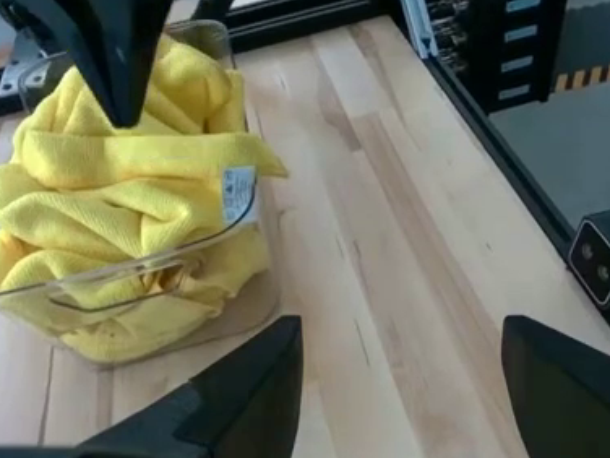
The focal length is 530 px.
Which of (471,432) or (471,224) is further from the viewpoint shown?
(471,224)

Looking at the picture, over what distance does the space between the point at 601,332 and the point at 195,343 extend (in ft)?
0.866

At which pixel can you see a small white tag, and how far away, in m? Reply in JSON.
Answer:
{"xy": [237, 192], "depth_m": 0.308}

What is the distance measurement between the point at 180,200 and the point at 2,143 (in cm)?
36.9

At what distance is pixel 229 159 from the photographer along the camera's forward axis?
31.1 cm

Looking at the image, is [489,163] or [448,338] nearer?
[448,338]

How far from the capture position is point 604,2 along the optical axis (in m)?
2.107

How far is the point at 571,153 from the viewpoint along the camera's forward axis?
1.601 meters

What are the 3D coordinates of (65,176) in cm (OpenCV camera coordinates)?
(-14.2, -3.1, 32.9)

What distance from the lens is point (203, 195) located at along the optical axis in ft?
1.020

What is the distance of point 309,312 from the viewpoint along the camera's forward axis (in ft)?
1.192

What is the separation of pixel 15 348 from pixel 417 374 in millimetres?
286

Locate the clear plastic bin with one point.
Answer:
(182, 280)

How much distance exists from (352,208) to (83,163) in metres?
0.195

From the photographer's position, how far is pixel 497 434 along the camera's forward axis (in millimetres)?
283

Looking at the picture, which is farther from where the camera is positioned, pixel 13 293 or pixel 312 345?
pixel 312 345

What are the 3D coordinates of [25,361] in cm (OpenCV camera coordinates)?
(-19.4, 9.3, 38.3)

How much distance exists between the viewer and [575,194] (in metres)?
1.493

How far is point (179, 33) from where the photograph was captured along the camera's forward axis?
0.395m
